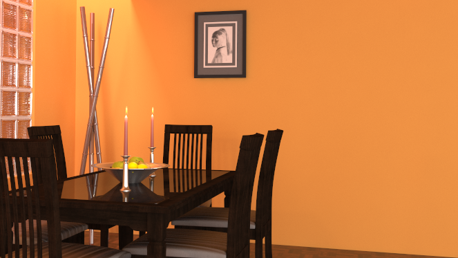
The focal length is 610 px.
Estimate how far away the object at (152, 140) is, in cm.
289.1
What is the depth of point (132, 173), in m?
2.584
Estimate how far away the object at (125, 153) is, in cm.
234.9
